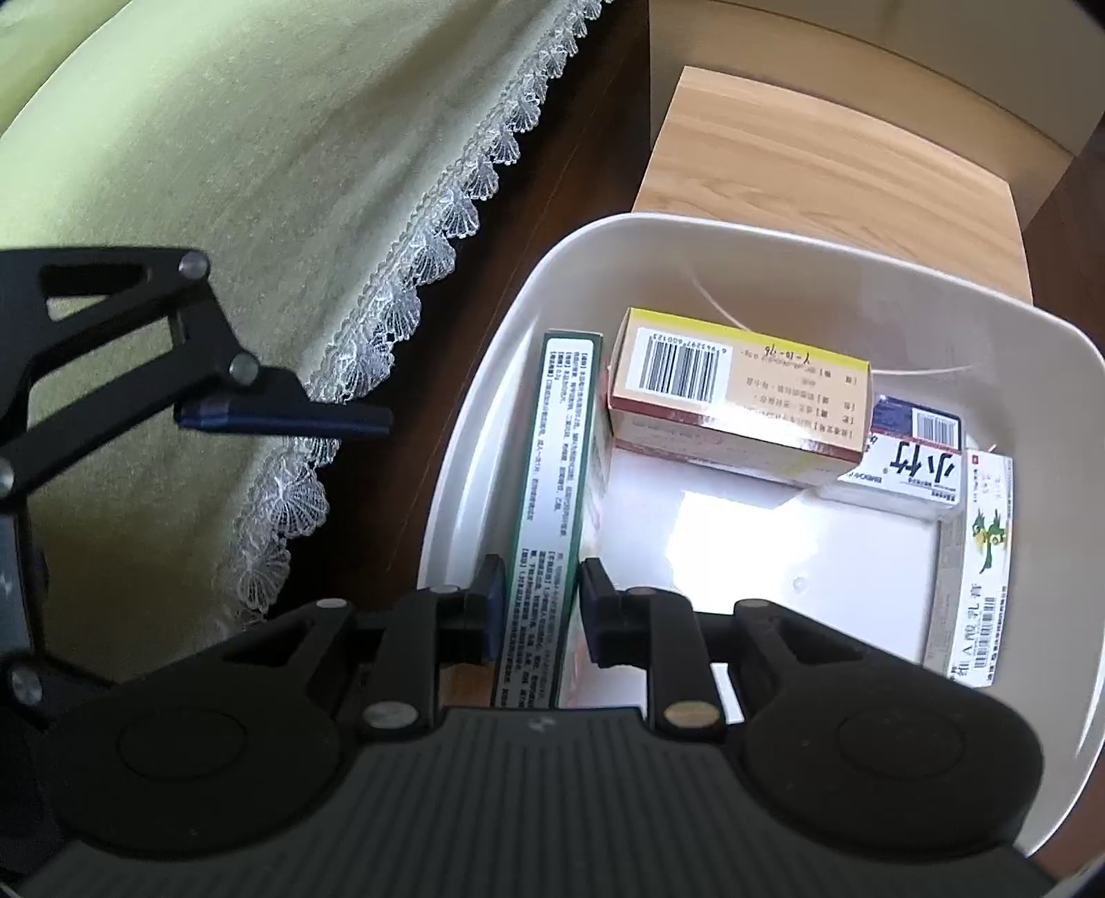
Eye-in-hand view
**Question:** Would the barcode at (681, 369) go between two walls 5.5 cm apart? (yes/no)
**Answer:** Yes

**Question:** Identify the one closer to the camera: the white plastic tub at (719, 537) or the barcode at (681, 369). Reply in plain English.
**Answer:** Comparing the white plastic tub at (719, 537) and the barcode at (681, 369), the smaller distance from the camera belongs to the barcode.

